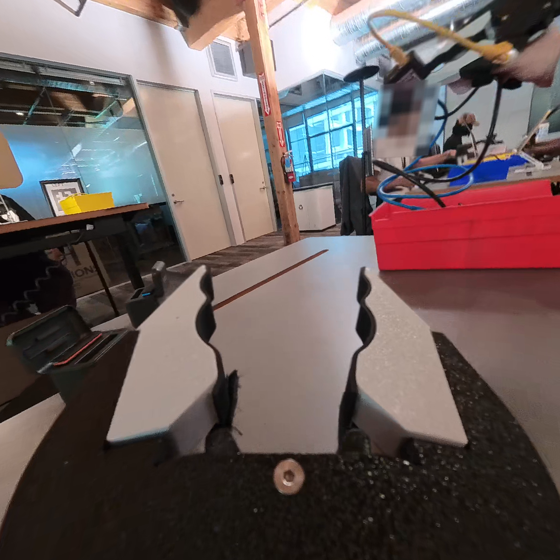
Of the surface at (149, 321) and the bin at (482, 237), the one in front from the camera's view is the surface at (149, 321).
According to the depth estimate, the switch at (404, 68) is 412 mm from the camera.
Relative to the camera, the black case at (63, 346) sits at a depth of 281 mm.
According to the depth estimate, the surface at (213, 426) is 73 mm from the camera.
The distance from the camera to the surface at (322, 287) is 463 mm.
